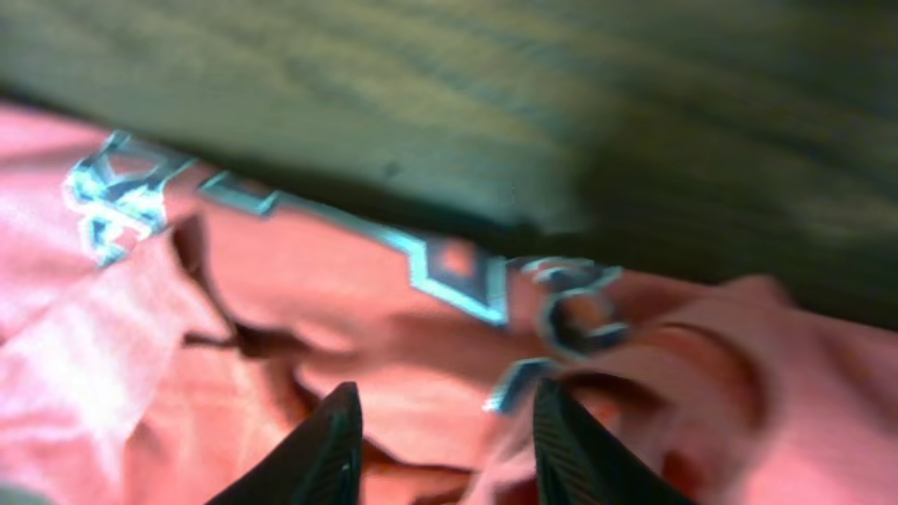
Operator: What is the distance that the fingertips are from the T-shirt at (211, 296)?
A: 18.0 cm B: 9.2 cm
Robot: B
